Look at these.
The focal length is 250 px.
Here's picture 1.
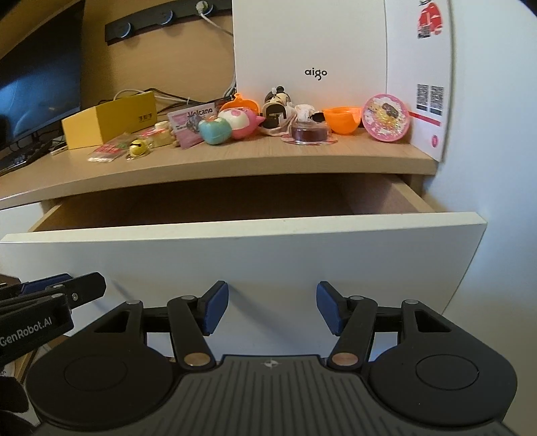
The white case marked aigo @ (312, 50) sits 11.1 in from the camera.
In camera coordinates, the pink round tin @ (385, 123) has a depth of 9.9 in.
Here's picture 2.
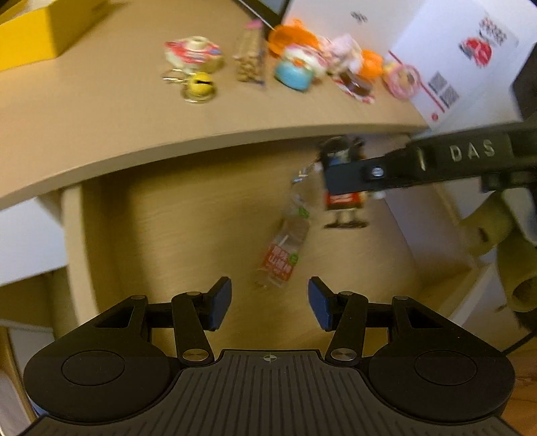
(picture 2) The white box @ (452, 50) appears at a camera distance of 9.8 in.
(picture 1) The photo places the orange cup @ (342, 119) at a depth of 10.7 in.
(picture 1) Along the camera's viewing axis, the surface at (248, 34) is 10.7 in out.
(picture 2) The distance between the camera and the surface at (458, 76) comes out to 10.4 in.
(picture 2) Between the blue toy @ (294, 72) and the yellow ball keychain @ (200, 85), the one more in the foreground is the yellow ball keychain.
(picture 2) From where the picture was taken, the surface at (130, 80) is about 7.0 in away.
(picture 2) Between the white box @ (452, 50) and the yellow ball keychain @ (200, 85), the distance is 15.4 in.
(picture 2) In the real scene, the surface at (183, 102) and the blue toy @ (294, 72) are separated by 4.3 in, point to point.
